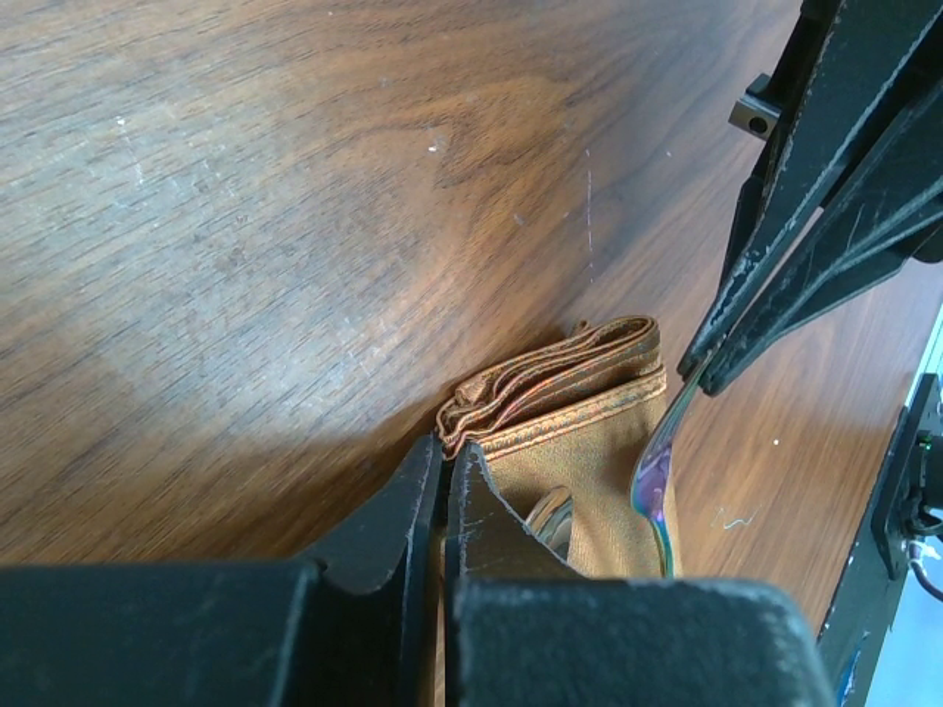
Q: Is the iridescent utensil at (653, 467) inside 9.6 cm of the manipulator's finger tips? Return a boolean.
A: true
